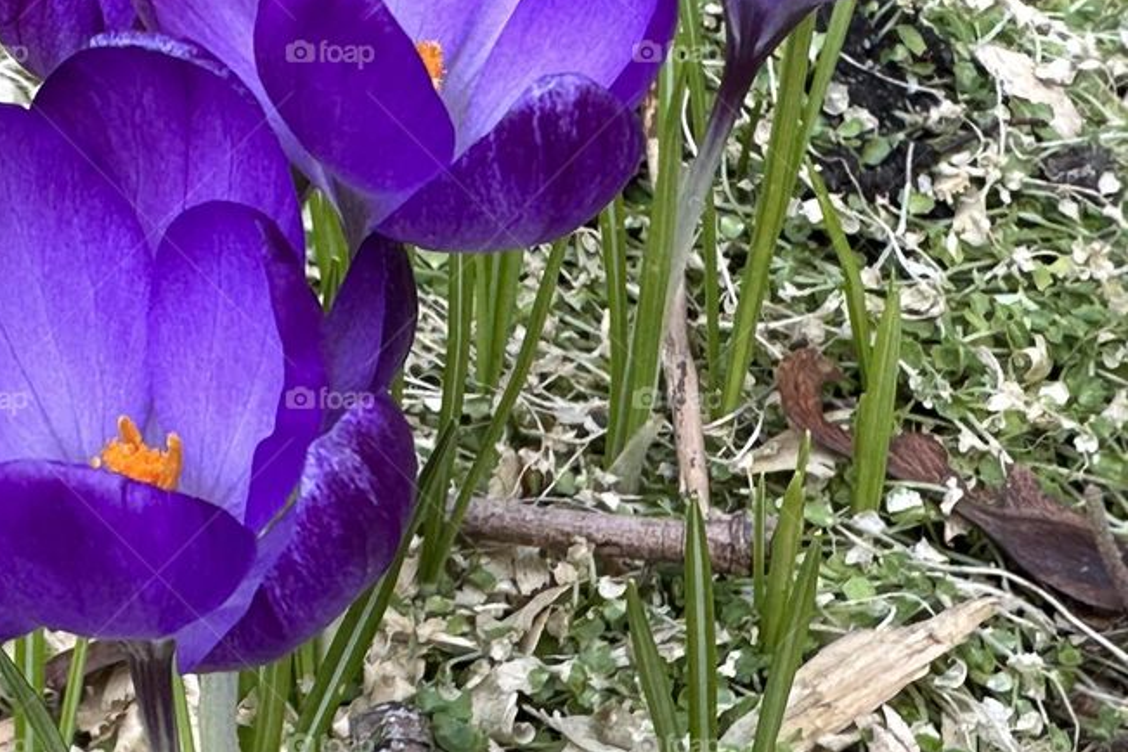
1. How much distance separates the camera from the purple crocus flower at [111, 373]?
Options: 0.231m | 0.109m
0.231m
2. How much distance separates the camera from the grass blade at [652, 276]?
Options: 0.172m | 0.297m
0.297m
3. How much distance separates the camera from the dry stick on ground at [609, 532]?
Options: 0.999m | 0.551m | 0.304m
0.304m
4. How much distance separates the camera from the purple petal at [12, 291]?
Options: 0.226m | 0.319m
0.226m
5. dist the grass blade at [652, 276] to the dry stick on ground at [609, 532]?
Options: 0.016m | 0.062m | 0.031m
0.031m
